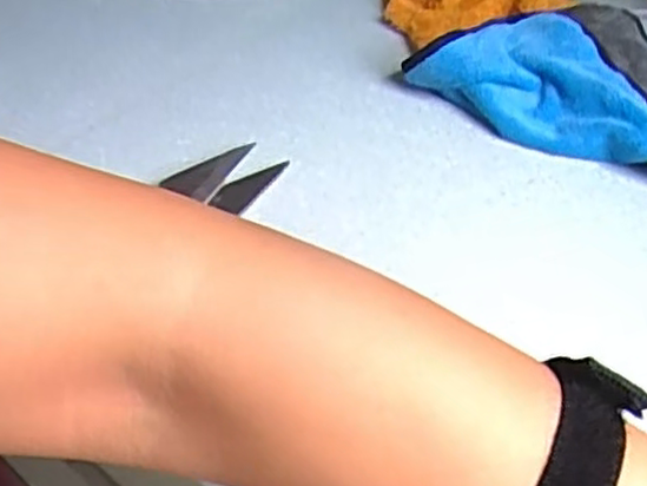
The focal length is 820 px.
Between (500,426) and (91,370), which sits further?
(500,426)

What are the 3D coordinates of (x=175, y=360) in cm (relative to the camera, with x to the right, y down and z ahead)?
(-3.5, 2.7, 19.2)

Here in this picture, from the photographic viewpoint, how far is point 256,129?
56.6 cm

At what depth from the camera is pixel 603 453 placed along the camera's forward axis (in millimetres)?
220

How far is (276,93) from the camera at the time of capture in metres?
0.585

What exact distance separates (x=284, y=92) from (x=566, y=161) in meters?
0.203

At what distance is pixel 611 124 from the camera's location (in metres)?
0.524

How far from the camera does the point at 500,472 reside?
0.690ft

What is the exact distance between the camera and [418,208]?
1.635 ft

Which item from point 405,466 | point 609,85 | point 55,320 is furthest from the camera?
point 609,85

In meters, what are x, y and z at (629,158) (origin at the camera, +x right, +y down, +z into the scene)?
(0.196, -0.054, 0.525)

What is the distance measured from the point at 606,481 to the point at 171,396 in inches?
4.50

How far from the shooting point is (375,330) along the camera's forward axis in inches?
8.08

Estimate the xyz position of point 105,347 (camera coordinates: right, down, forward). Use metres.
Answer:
(-0.049, 0.023, 0.186)

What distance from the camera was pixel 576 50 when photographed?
0.575 metres

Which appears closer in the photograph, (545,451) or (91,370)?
(91,370)

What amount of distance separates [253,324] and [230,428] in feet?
0.090

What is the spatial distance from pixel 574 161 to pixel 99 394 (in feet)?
1.365

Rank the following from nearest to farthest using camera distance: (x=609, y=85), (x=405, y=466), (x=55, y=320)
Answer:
(x=55, y=320), (x=405, y=466), (x=609, y=85)

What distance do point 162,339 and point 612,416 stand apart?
12.4 cm

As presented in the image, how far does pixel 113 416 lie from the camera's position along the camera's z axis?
0.659ft

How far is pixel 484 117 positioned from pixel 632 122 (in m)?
0.094
